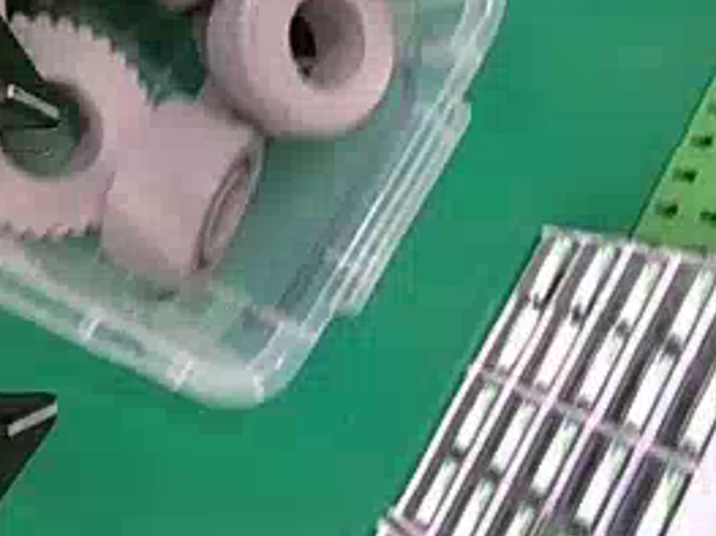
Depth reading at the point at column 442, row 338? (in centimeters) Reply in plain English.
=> About 56.7 centimeters from the camera.
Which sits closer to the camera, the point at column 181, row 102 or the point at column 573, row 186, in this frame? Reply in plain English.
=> The point at column 181, row 102 is nearer the lens.
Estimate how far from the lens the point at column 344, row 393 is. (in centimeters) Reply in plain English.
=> It's about 50.6 centimeters away.
